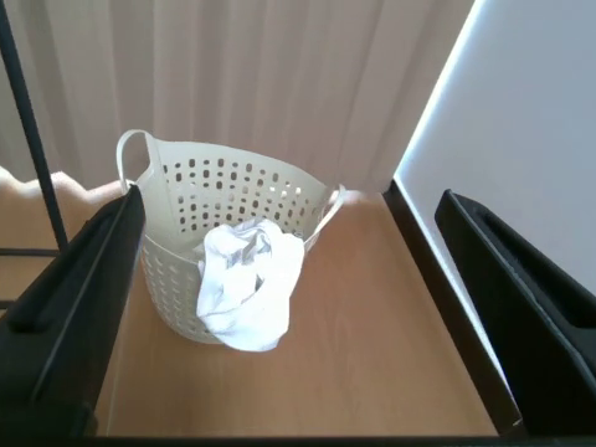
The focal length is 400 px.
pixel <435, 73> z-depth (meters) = 1.2
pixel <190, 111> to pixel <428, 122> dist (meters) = 0.8
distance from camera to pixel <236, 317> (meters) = 0.6
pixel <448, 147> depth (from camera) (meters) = 1.2
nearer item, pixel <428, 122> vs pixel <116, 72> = pixel <116, 72>
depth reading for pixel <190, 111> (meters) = 1.1
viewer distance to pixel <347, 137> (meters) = 1.3
